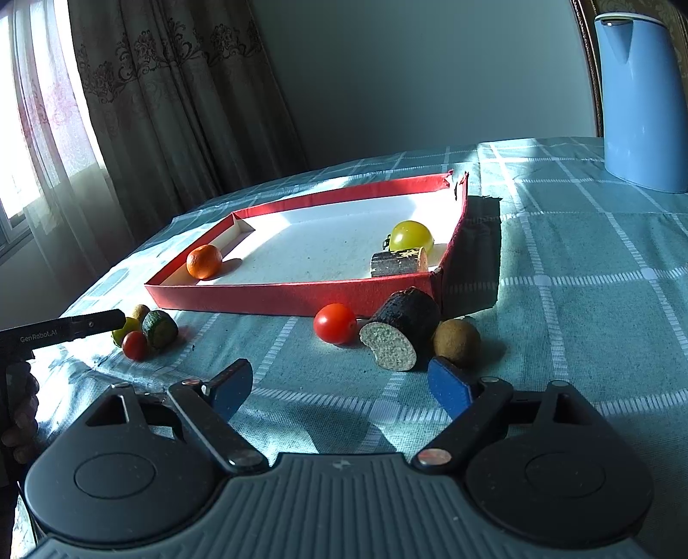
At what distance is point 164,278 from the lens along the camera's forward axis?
334 millimetres

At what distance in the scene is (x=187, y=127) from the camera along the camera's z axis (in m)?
0.91

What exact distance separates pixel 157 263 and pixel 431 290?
465 millimetres

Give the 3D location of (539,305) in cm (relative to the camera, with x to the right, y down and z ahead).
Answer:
(12.1, 1.1, 17.0)

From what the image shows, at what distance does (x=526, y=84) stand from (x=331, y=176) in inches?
29.50

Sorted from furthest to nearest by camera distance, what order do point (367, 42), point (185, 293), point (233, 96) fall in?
1. point (233, 96)
2. point (367, 42)
3. point (185, 293)

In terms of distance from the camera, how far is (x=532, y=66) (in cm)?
68.8

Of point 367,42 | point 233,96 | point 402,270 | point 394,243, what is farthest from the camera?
point 233,96

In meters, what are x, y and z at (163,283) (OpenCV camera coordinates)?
(-0.203, -0.004, 0.331)

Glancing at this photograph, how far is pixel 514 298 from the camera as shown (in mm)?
182

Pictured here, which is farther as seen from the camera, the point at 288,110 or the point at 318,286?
the point at 288,110

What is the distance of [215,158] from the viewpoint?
105.8 centimetres

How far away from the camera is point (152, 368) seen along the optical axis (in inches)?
9.11

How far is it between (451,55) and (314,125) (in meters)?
0.66

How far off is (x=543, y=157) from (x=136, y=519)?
0.55 meters

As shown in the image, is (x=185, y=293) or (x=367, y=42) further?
(x=367, y=42)

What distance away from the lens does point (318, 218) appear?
394 millimetres

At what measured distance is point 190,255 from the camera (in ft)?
1.12

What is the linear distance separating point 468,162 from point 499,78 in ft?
2.20

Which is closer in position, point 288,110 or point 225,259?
point 225,259

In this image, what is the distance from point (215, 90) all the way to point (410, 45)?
71.7 cm

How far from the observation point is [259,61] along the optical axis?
3.723 feet

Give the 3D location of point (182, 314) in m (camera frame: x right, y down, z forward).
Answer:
(-0.160, 0.028, 0.297)
